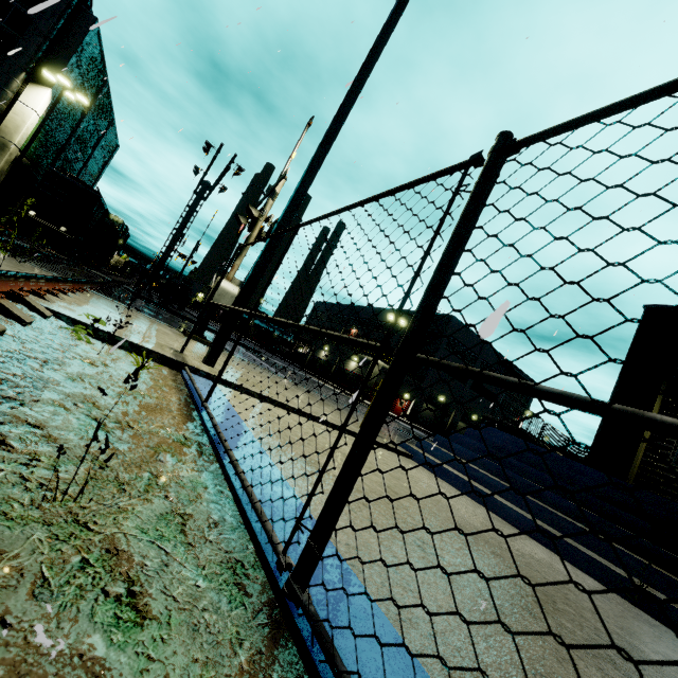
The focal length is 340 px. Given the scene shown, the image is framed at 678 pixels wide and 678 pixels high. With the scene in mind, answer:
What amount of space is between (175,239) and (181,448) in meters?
24.5

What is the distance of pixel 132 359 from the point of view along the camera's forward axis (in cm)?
411

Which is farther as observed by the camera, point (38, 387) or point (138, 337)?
point (138, 337)

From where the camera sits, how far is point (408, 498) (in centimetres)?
377

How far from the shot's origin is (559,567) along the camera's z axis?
407 centimetres

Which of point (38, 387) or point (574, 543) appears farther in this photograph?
point (574, 543)

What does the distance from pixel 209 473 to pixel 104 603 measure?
1152 mm

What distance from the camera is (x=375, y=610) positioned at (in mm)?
1488

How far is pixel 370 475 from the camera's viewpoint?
13.1 feet

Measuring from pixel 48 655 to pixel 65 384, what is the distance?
2074mm

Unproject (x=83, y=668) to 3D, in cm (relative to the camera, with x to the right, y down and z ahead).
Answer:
(-61, 78, 80)

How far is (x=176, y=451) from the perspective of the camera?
219 cm

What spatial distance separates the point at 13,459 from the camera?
1.39 m

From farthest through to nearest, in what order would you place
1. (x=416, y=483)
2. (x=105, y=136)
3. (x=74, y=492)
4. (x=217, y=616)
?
(x=105, y=136) → (x=416, y=483) → (x=74, y=492) → (x=217, y=616)

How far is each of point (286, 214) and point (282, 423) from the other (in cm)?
350

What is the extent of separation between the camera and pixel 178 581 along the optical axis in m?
1.19

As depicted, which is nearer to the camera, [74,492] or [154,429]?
[74,492]

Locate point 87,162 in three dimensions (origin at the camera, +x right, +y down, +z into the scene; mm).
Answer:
(-26301, -18439, 35438)

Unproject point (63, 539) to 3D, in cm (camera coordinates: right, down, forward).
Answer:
(-92, 67, 113)

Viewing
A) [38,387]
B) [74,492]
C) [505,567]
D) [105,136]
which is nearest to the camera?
[74,492]

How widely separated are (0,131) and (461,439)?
30897mm

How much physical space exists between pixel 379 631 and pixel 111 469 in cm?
141

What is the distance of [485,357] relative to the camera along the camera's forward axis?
49.2 metres
